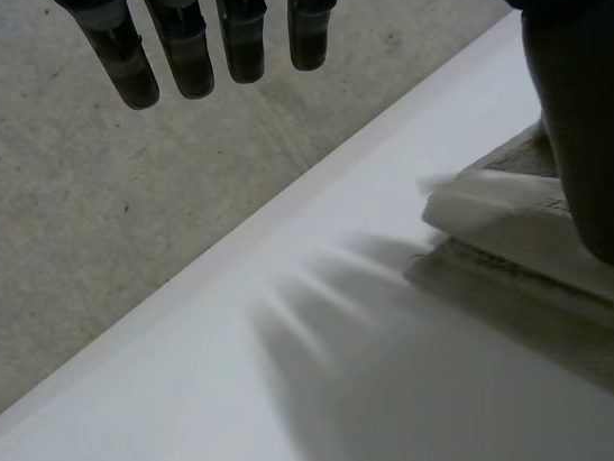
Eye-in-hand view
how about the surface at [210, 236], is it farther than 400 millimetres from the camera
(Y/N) Y
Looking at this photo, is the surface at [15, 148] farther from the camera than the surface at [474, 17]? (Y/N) N
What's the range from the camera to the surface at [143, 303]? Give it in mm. 542 millimetres.
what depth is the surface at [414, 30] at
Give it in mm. It's about 623 millimetres away.
